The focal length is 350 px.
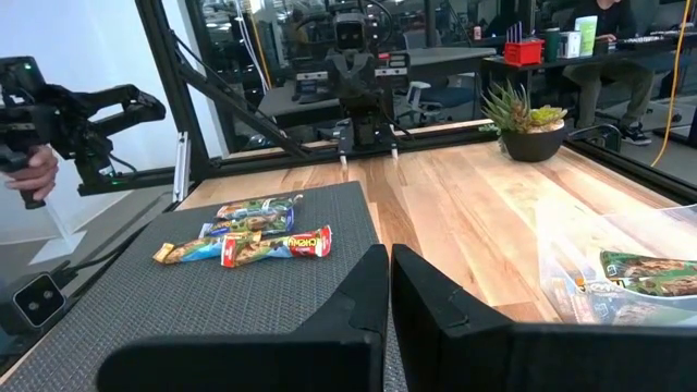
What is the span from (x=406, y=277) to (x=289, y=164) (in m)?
0.714

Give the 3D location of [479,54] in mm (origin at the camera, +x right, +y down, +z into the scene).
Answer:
(402, -453, 1109)

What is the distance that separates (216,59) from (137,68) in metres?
0.725

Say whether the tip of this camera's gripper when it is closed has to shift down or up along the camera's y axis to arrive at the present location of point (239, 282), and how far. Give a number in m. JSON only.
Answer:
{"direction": "down", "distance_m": 0.080}

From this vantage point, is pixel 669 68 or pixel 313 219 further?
pixel 669 68

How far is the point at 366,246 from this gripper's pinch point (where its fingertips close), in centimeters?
32.4

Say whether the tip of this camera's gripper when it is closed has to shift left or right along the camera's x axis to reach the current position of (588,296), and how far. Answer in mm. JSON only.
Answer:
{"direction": "right", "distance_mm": 174}

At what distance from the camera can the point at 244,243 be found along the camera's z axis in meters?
0.436

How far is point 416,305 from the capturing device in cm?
7.0

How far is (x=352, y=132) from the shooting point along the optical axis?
0.786 meters

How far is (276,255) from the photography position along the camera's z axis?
1.383ft

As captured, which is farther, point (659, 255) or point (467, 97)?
point (467, 97)

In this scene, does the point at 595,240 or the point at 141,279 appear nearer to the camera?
the point at 595,240

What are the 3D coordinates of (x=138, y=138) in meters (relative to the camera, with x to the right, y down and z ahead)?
(-1.949, -0.524, 3.132)

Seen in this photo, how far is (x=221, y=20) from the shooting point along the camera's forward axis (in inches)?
135.36

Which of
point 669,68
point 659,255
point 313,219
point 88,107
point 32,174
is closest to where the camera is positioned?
point 659,255

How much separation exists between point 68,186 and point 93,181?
107.50 inches

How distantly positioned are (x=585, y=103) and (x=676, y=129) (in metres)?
0.950

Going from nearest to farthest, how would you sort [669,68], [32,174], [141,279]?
[141,279] < [32,174] < [669,68]

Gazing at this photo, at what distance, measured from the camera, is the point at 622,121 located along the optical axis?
3.061 m

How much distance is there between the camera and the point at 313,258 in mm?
423

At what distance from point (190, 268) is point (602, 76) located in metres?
3.391

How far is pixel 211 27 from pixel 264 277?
12.419 ft

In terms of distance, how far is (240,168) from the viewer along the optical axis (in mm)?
773

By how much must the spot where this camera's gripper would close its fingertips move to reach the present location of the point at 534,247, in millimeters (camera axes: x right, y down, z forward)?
(192, 39, 281)

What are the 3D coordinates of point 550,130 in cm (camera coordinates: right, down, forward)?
(32.9, -11.2, 58.0)

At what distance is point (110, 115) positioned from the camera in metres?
0.848
